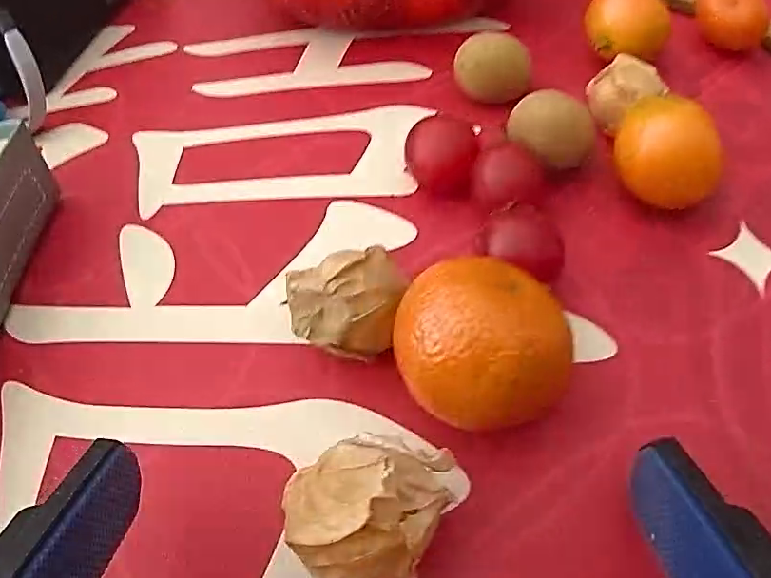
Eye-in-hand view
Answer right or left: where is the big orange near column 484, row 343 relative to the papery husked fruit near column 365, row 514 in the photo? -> right
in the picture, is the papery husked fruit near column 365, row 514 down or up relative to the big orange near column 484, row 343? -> down
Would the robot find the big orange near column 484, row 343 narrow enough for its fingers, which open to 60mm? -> Yes.
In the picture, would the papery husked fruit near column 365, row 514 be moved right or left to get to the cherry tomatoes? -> right
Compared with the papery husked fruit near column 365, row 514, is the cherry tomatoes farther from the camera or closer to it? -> farther
